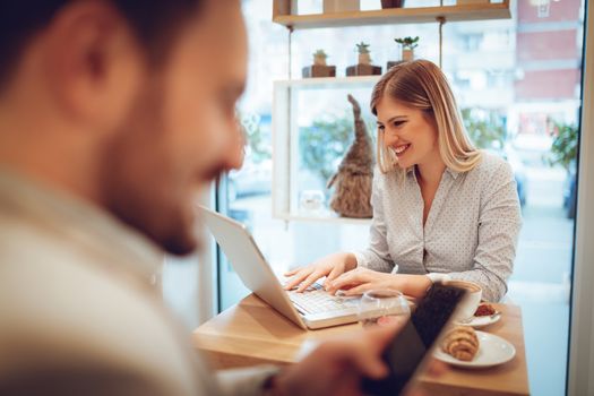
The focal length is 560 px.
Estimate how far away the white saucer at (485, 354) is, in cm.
112.3
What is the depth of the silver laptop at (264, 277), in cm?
134.9
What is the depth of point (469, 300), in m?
1.310
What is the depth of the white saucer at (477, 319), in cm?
131.9
